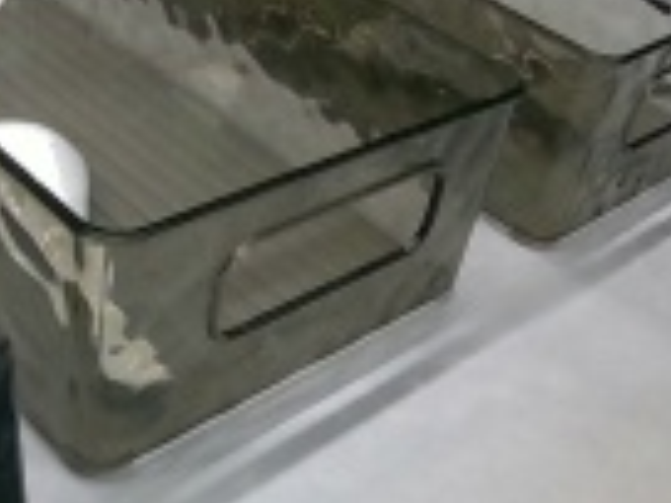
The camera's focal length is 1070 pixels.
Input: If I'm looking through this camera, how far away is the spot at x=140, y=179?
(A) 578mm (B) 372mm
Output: (B)
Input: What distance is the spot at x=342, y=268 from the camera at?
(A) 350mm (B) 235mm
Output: (A)
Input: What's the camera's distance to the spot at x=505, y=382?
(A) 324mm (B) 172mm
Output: (A)
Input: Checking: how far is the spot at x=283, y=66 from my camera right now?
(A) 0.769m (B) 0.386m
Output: (B)
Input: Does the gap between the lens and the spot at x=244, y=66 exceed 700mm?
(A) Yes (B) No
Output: (B)
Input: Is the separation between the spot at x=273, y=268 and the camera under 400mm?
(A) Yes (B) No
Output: (A)
